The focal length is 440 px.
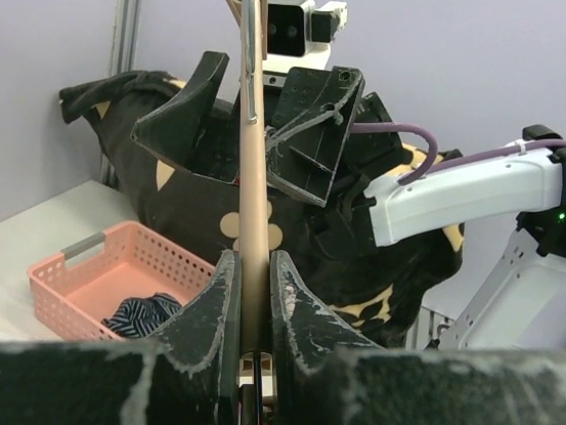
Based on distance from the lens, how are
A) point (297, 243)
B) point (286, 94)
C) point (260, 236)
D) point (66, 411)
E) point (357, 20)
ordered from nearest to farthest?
point (66, 411)
point (260, 236)
point (286, 94)
point (297, 243)
point (357, 20)

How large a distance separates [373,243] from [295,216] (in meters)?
0.24

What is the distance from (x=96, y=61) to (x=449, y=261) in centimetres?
75.0

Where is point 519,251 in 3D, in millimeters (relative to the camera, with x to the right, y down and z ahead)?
(256, 42, 489)

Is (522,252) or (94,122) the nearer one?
(522,252)

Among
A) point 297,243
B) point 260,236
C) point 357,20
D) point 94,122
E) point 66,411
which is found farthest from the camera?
point 94,122

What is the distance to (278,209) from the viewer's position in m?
0.68

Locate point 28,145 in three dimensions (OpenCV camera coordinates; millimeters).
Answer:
(-462, -120, 775)

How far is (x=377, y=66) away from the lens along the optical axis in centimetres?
75.8

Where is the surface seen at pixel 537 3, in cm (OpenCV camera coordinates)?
(37.2, -30.5, 65.1)

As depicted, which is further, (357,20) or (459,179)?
(357,20)

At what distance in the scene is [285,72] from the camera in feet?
1.16

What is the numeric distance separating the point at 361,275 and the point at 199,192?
0.29 metres

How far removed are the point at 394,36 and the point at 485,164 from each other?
1.265 feet

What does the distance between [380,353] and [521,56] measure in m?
0.78

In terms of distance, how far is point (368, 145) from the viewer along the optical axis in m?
0.40

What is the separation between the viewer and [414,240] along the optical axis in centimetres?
66.5

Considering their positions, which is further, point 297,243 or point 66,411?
point 297,243

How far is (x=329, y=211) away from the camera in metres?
0.41

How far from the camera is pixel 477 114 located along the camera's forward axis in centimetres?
73.7

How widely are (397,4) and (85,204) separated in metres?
0.70

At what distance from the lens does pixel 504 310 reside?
505 mm

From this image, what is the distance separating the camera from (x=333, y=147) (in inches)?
12.12
